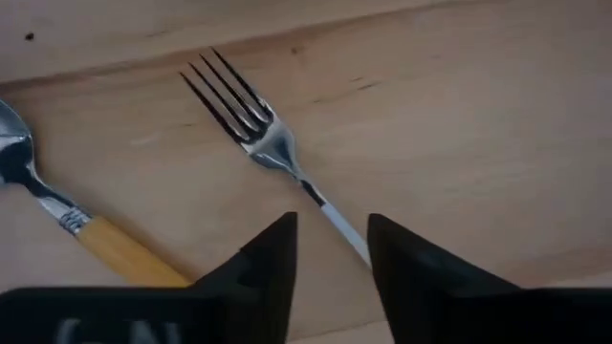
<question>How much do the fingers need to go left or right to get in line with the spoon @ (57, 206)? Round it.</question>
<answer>Left by 12cm</answer>
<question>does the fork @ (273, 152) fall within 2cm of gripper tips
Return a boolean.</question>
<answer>False</answer>
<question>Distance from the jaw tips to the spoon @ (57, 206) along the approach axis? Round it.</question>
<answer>~3cm</answer>
